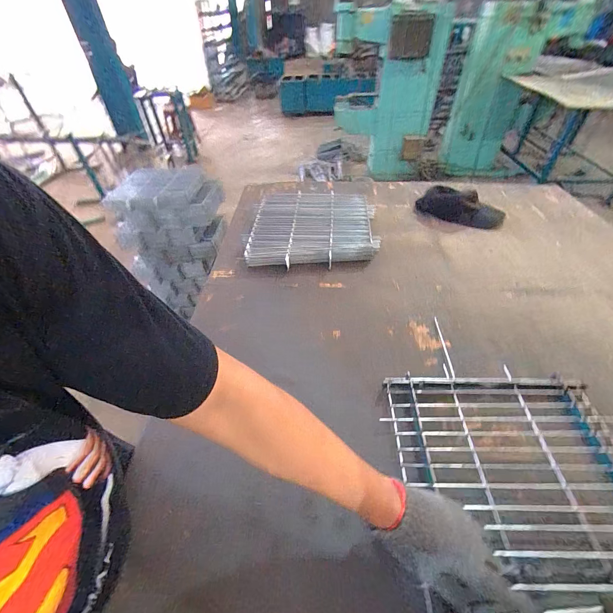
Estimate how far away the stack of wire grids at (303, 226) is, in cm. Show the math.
Edges: (245, 244), (379, 239)
Actual size ≈ 42.7 cm
Size in the image = sqrt((379 - 245)^2 + (244 - 239)^2) = 134 px
Focal length ≈ 300 px
Depth = focal length * actual size / size in the image = 300 * 42.7 / 134 = 95.6 cm
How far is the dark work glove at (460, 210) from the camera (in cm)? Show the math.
Edges: (418, 198), (505, 217)
Actual size ≈ 28.8 cm
Size in the image = sqrt((505 - 418)^2 + (217 - 198)^2) = 89 px
Depth = focal length * actual size / size in the image = 300 * 28.8 / 89 = 97.1 cm
